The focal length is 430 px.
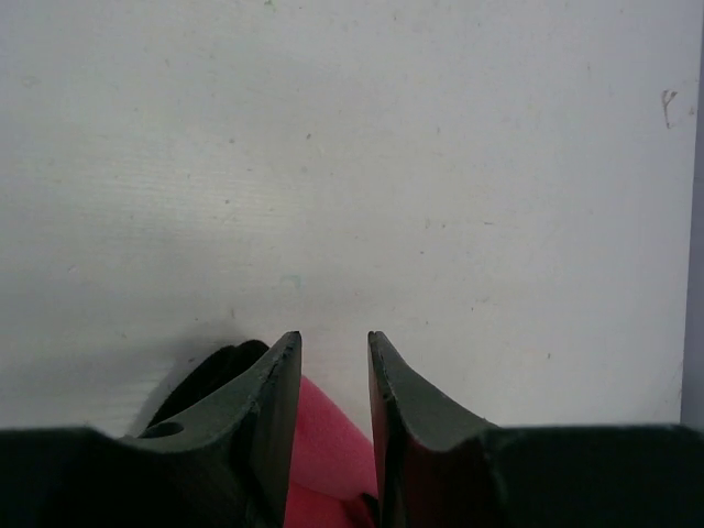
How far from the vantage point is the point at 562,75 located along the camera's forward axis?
0.375 m

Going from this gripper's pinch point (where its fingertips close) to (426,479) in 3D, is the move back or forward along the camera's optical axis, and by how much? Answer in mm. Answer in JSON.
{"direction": "back", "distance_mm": 99}

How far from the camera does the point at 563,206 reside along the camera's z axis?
38.3cm

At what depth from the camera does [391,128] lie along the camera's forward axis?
0.271 metres

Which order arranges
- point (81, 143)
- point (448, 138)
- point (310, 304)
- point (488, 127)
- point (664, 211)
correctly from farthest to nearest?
point (664, 211) > point (488, 127) > point (448, 138) > point (310, 304) > point (81, 143)

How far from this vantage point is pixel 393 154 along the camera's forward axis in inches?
10.75

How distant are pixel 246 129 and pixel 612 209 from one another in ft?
1.246

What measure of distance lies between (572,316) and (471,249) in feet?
0.504

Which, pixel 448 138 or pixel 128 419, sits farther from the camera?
pixel 448 138

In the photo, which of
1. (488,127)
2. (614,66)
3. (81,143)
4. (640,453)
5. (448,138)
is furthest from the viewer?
(614,66)

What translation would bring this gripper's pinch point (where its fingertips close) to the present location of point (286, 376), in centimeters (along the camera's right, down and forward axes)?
(-1.1, 0.4, -3.7)

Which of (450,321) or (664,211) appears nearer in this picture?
(450,321)

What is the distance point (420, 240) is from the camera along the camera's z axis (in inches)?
11.37

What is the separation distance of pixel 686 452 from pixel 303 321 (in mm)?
217

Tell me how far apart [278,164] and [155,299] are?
9.3 centimetres

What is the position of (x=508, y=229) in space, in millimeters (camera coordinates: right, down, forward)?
(119, -30, 340)

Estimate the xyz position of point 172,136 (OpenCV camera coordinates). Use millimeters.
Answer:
(-88, -61, 200)

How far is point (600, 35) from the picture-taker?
40.8 centimetres

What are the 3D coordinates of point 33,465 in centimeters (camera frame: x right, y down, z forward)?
(-2.4, 1.5, 3.1)

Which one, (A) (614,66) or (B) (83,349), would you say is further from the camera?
(A) (614,66)

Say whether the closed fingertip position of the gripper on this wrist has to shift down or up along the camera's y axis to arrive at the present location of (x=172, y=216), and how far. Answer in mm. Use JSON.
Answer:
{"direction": "up", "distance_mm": 49}

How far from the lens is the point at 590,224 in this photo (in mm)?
410

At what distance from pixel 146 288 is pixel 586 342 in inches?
15.42

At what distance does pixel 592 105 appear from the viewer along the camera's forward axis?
0.404 meters

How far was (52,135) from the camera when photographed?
0.571 ft

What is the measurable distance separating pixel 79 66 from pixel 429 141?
199mm

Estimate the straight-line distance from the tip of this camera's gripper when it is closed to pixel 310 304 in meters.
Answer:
0.098
